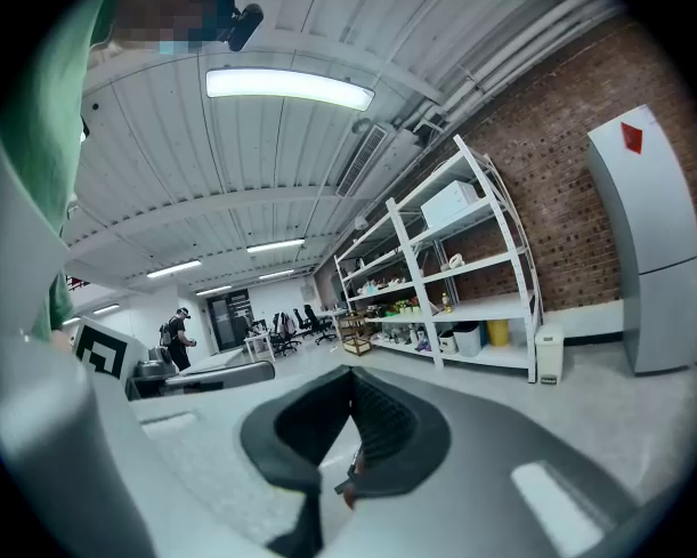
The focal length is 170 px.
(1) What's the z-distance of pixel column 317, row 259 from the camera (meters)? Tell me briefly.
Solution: I'd say 6.09 m.
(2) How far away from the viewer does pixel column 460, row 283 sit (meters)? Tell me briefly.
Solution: It's roughly 1.90 m from the lens.
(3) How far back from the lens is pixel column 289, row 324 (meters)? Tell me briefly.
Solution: Approximately 4.61 m.
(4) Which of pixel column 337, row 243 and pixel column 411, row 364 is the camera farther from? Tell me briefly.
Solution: Pixel column 337, row 243, by depth.
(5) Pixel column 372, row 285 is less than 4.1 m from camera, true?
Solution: Yes.
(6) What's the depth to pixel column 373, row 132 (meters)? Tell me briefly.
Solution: About 1.53 m from the camera.
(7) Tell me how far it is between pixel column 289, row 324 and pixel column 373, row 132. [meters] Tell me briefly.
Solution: The distance is about 4.64 m.
